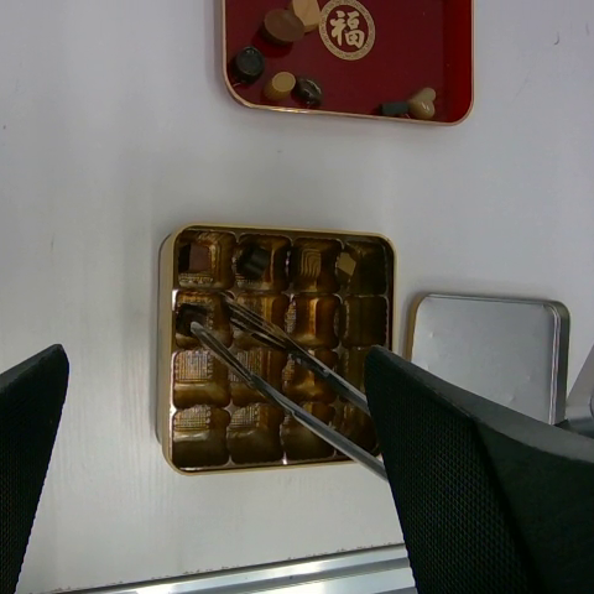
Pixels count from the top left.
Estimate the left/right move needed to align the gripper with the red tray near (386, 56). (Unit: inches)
Best guess: 6 in right.
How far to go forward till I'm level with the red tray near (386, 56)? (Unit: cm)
Estimated 37 cm.
